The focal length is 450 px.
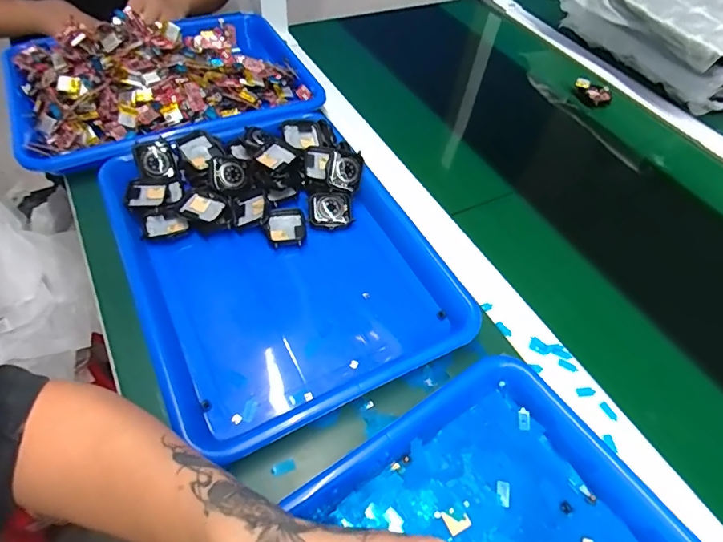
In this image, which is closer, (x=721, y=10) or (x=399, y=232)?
(x=399, y=232)

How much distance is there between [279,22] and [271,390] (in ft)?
1.777

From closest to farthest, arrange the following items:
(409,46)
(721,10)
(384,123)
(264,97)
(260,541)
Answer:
(260,541), (264,97), (721,10), (409,46), (384,123)

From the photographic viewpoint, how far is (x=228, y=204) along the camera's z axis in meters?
0.442

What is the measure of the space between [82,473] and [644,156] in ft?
2.551

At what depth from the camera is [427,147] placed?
3.487ft

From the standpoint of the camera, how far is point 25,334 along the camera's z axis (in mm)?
546

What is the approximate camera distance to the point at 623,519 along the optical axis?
306 mm

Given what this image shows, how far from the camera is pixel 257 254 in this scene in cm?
42.6

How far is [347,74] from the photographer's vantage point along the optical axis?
869 mm

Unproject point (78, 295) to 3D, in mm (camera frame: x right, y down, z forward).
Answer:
(-357, 31, 567)

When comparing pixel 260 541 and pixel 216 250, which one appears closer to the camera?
pixel 260 541

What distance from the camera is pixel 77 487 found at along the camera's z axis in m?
0.262

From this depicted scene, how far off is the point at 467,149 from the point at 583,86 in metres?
0.425

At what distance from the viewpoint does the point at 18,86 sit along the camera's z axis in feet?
1.644

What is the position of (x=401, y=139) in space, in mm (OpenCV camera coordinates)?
(92, -304, 1043)

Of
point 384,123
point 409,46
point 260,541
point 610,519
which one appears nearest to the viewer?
point 260,541

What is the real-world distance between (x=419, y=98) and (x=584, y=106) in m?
0.403

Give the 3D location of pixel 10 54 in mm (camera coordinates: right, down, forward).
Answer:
(-413, -255, 530)

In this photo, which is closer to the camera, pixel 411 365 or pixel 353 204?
pixel 411 365

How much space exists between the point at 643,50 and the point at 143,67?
68.1 cm

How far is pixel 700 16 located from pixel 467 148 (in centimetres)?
50.1

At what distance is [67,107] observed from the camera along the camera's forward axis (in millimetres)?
483
